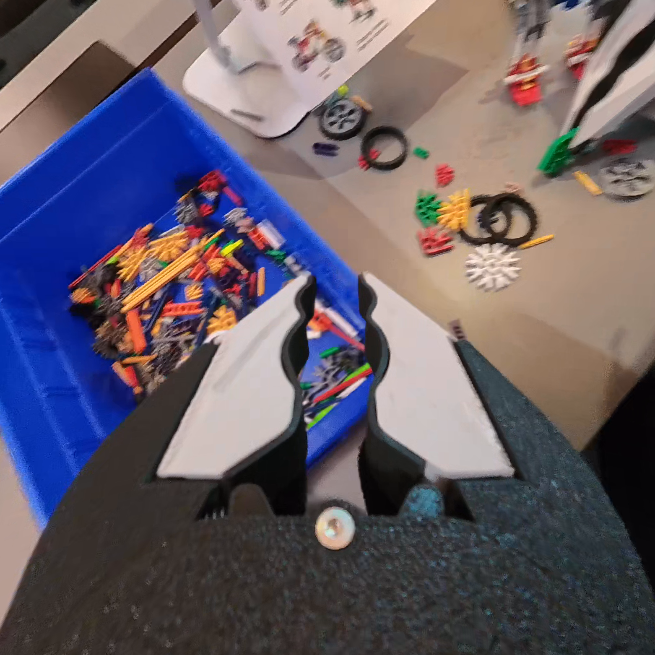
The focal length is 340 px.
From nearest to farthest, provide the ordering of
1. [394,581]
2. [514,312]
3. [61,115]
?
[394,581] < [514,312] < [61,115]

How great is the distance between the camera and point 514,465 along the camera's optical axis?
2.51 inches

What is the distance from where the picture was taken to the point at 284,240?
0.268 metres

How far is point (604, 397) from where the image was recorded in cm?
22.8

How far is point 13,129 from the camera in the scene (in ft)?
1.418

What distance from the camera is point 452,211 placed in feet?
0.892

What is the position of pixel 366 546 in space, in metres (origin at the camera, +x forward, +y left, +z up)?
(0.051, -0.006, -0.032)

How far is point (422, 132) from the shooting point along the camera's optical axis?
0.304 metres

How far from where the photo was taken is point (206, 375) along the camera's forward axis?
0.281 ft

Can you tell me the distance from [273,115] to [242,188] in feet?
0.458

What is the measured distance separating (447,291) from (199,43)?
41.8 cm

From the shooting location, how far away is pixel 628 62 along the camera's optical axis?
22.6 cm

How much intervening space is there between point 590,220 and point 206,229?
0.331 metres

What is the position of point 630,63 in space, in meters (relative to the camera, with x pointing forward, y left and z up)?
(0.226, -0.220, 0.192)

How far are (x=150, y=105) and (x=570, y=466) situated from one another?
0.345 meters

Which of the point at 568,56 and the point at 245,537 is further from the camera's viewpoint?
the point at 568,56

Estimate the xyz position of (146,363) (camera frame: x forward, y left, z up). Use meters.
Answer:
(0.307, 0.159, -0.031)

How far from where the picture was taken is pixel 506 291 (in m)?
0.257

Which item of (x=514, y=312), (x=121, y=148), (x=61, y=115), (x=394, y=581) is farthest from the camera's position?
(x=61, y=115)

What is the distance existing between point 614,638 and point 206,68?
505mm

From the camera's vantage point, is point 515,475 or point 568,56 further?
point 568,56

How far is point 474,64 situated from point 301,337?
361 millimetres

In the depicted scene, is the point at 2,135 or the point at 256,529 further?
the point at 2,135
